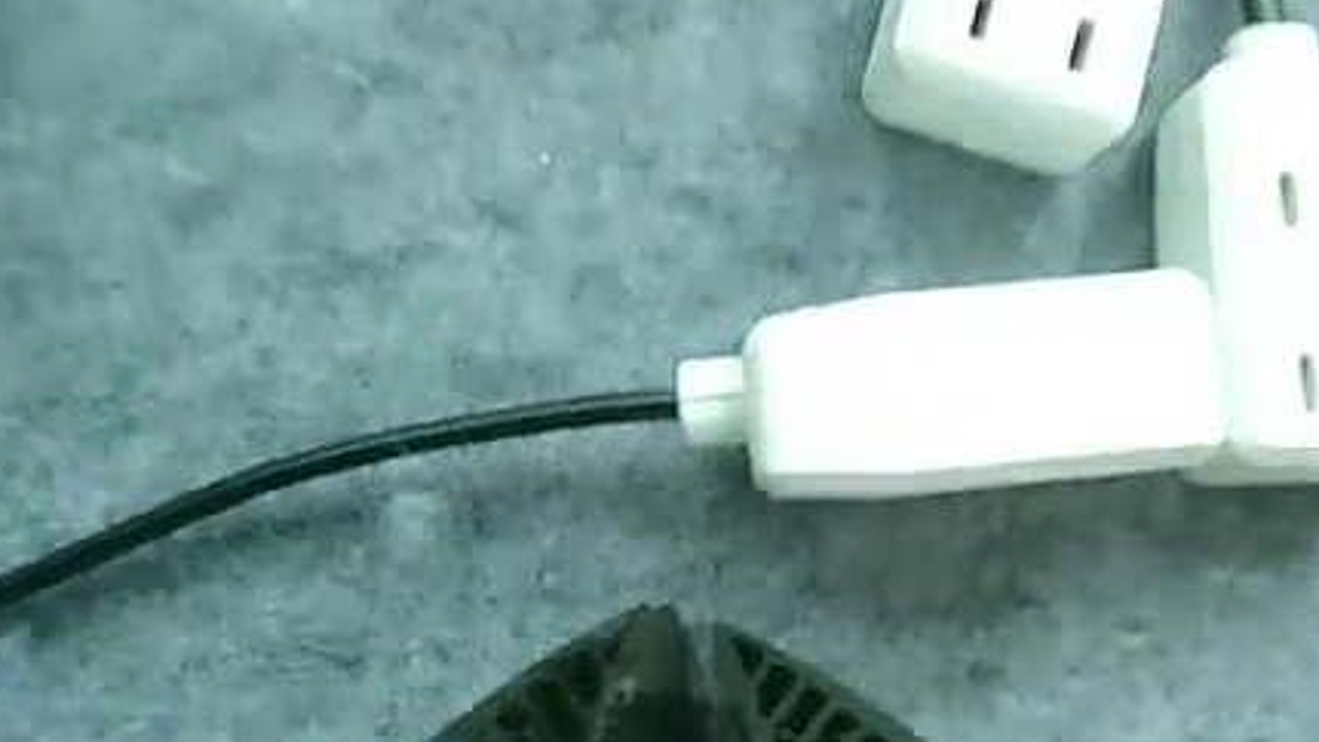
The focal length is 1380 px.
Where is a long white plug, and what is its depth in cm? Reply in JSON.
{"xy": [980, 384], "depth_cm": 14.3}
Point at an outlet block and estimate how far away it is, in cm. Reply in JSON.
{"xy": [1317, 271], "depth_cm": 15.5}
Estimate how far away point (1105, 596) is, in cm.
16.8
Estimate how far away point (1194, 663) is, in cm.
16.8
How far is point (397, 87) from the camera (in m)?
0.166
